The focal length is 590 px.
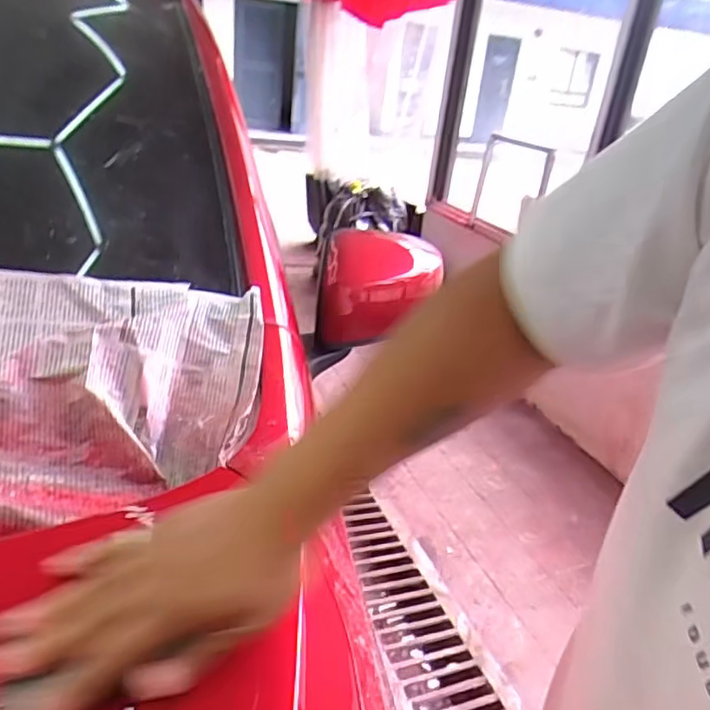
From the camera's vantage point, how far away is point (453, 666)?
1.522 meters

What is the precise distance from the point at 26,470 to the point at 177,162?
1.384 feet

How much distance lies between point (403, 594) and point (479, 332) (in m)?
1.473

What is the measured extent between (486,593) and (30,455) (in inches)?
62.52

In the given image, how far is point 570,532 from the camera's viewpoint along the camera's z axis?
213.2 cm

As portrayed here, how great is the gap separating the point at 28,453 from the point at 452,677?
135.0 cm

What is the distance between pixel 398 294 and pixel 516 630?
49.01 inches

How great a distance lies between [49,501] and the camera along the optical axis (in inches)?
17.61

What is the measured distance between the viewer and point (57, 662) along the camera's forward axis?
0.334 metres

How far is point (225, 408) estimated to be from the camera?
0.546 m

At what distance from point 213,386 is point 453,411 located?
0.841ft

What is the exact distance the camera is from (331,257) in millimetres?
834

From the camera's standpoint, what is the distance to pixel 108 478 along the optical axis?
490 millimetres

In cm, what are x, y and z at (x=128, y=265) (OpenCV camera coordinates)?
(-23.5, -9.3, 61.6)

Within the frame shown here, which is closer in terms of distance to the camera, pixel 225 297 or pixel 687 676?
pixel 687 676

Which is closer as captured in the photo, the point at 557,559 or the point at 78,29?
the point at 78,29

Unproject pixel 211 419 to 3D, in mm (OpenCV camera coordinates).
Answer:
(-130, 59, 538)

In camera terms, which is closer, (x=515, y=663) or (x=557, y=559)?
(x=515, y=663)

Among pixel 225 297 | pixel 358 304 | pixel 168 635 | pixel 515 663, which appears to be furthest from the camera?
pixel 515 663

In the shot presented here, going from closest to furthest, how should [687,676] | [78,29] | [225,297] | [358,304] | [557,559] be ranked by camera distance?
[687,676], [225,297], [358,304], [78,29], [557,559]

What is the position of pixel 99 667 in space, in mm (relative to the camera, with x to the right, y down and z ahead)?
(-142, 174, 329)

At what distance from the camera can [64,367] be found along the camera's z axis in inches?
20.06

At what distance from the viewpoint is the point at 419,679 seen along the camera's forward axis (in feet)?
4.836
